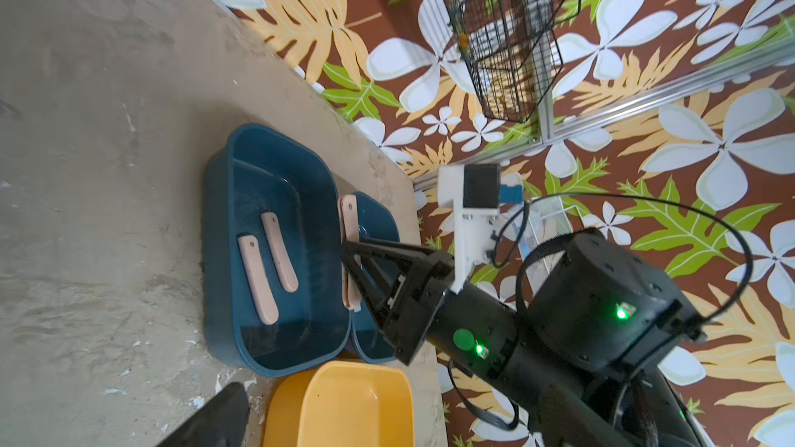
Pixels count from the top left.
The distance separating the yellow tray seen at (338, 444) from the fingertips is 38.1 cm.
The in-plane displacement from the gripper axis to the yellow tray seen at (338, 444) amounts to 7.4 cm to the left and 33.0 cm down.
